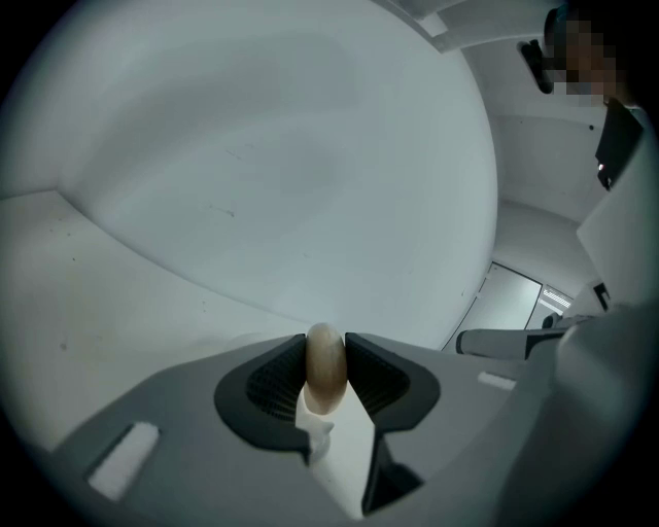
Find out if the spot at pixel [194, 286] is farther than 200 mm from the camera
yes
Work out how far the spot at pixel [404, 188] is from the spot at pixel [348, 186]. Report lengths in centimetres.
That's roughly 19.5 cm.
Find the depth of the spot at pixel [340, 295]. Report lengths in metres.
Around 0.447 m.
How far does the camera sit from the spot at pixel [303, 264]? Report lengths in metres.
0.354 m, roughly.
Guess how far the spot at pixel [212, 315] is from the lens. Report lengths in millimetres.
I'd estimate 238 mm.
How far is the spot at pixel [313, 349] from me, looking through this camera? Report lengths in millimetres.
Somewhere near 99 mm.
